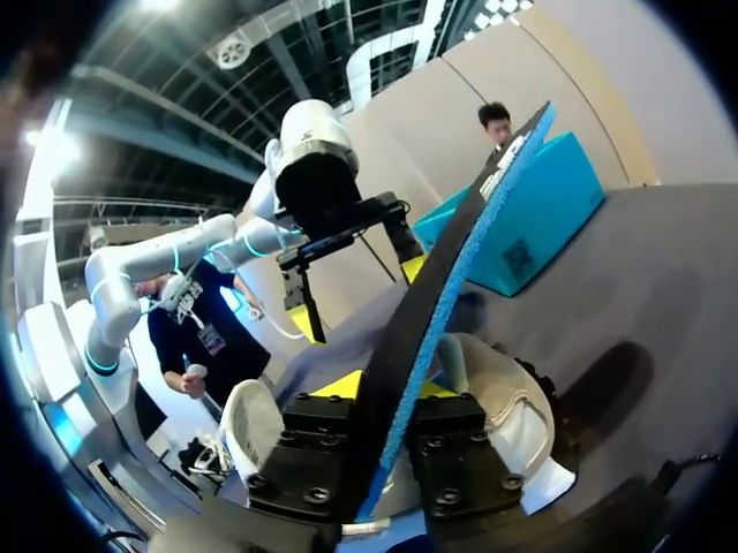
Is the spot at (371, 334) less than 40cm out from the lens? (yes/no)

No.

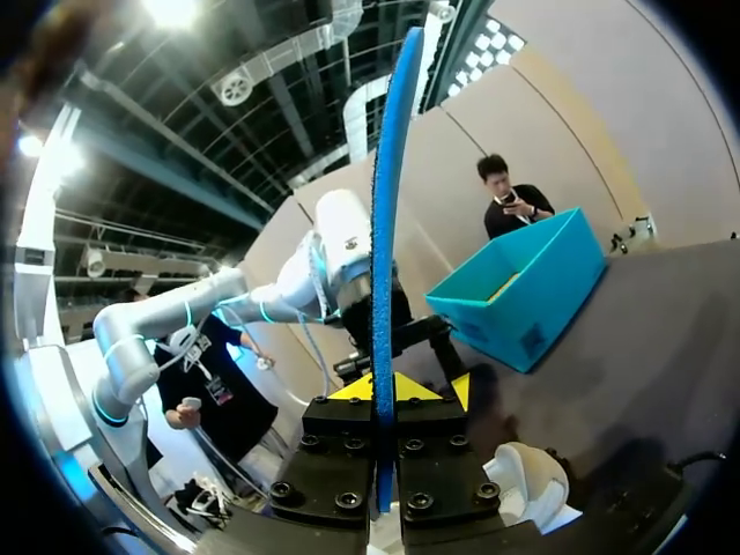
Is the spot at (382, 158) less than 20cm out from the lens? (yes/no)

Yes.

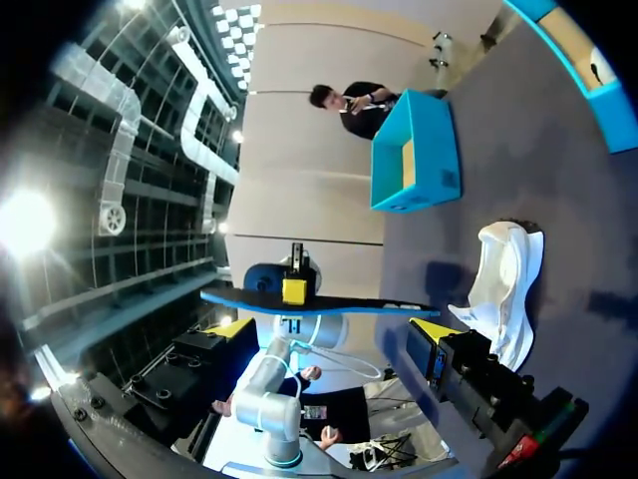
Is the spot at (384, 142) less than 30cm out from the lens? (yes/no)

No.

